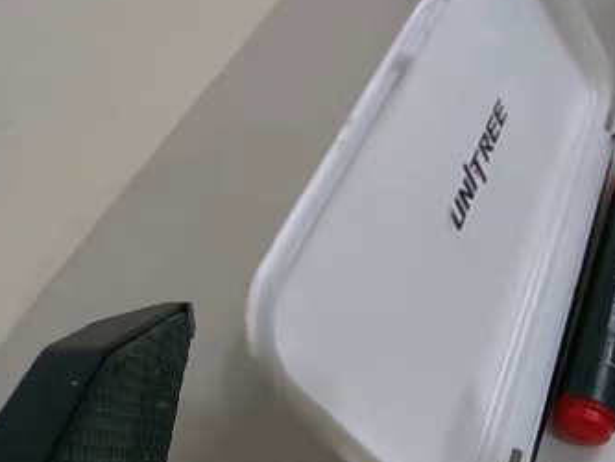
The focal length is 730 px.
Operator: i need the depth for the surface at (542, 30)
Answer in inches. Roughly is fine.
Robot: approx. 10 inches
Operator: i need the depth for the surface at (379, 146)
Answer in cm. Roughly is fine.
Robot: approx. 17 centimeters
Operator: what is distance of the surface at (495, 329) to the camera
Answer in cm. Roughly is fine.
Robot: approx. 20 centimeters
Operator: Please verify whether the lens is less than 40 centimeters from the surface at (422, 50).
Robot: yes
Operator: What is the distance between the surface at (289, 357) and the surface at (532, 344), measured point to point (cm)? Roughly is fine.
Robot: approx. 9 centimeters
